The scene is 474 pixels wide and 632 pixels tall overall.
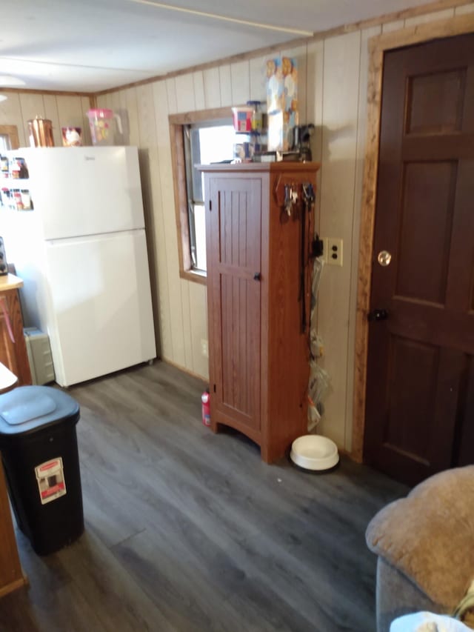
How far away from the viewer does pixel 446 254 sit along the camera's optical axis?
6.70ft

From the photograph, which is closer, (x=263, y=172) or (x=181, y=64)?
(x=263, y=172)

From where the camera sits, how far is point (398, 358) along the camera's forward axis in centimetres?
233

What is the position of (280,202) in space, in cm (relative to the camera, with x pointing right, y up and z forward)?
(20, 53, 225)

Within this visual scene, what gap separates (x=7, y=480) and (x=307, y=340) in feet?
5.19

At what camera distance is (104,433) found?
3.00 m

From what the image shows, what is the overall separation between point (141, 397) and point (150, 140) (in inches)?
74.0

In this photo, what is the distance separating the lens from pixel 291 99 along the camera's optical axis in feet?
7.86

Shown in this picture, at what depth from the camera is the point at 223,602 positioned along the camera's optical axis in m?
1.82

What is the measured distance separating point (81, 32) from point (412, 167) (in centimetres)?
159

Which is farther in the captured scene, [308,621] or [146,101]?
[146,101]

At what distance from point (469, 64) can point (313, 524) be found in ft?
6.61

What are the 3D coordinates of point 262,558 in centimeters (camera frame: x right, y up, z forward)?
(11, -102, 203)

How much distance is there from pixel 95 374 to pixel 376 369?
216 centimetres

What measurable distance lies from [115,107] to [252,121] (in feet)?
5.62

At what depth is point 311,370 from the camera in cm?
274

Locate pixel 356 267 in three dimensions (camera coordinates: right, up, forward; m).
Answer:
(0.60, 0.24, 2.40)

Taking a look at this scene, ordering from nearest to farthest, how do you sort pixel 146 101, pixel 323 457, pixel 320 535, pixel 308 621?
pixel 308 621
pixel 320 535
pixel 323 457
pixel 146 101

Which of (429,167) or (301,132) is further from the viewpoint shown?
(301,132)

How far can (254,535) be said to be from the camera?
2.16 metres

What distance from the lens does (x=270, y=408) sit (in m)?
2.55

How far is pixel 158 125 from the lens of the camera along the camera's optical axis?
3.43 m

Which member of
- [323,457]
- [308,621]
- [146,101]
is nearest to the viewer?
[308,621]
